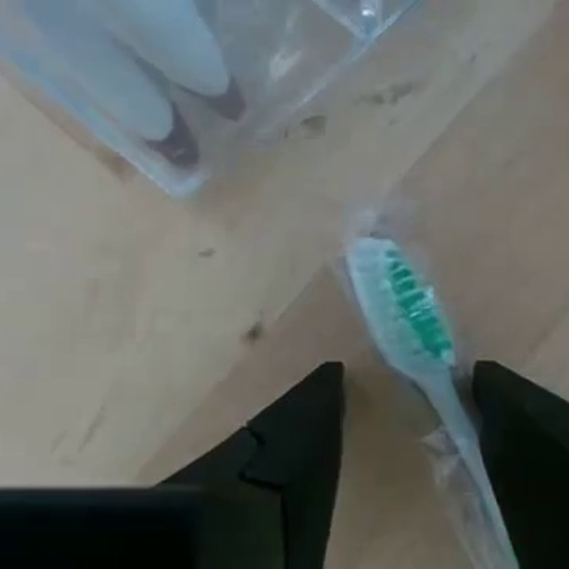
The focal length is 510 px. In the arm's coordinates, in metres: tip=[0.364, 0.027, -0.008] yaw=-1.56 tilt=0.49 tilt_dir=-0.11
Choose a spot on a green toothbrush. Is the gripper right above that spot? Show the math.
Green toothbrush: pixel (405, 308)
Spot straight below the gripper: (405, 378)
Gap right in the image ≈ -0.001 m
Gap up in the image ≈ 0.014 m
Image right, in the arm's axes = (cos(yaw), sin(yaw)) = (cos(-1.56), sin(-1.56)) = (0.011, -1.000)
Image up, in the arm's axes = (-sin(yaw), cos(yaw)) = (1.000, 0.011)
Move = gap right × image right + gap up × image up = -0.001 × (0.011, -1.000) + 0.014 × (1.000, 0.011) = (0.014, 0.001) m
New position = tip + move = (0.364, 0.027) + (0.014, 0.001) = (0.378, 0.028) m
Length of the move = √(0.014² + 0.001²) = 0.014 m
Lined up (within 0.02 m)? 0.014 < 0.02, so yes
